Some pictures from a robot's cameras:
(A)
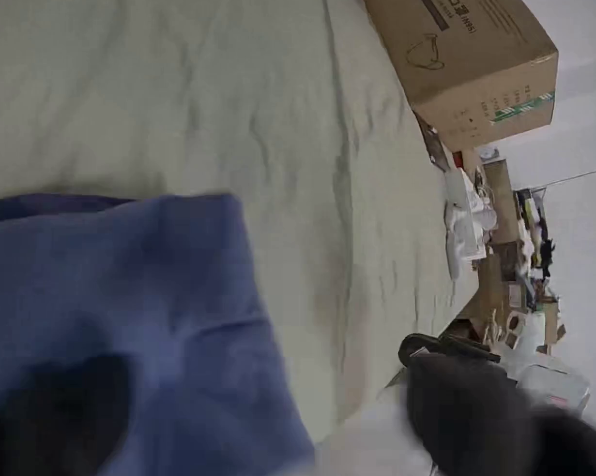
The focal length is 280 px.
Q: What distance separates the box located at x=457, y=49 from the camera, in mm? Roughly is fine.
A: 580 millimetres
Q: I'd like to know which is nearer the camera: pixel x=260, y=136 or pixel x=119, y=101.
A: pixel x=119, y=101
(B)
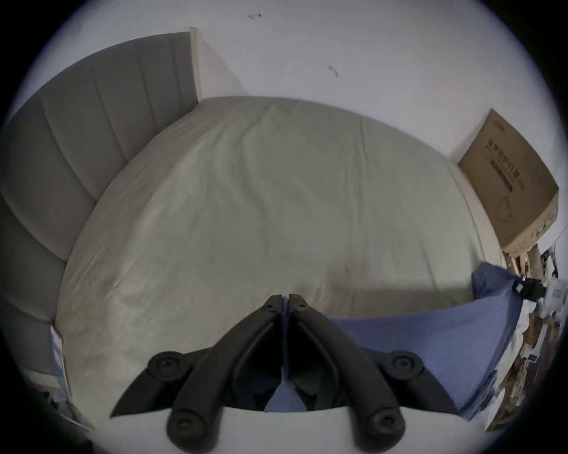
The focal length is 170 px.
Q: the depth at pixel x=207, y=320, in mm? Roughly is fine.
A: 168 millimetres
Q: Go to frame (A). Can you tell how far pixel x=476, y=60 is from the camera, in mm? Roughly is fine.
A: 551 millimetres
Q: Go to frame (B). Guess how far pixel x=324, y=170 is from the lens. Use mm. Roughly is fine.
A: 325 millimetres
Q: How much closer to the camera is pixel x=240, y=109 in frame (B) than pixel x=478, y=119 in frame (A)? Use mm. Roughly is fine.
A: 285 millimetres
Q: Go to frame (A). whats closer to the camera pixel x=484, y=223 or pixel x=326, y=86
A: pixel x=326, y=86
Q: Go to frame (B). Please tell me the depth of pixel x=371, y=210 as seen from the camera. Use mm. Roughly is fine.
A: 281 millimetres
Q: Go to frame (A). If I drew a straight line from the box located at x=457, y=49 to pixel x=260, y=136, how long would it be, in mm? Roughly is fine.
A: 742 millimetres
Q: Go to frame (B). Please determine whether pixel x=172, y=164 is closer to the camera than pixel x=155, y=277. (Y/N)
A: N
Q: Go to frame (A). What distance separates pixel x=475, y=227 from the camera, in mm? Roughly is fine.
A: 720 millimetres
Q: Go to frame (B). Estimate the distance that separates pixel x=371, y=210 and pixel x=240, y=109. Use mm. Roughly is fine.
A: 537 millimetres
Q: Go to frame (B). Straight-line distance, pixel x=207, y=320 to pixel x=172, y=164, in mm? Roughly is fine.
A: 326 millimetres
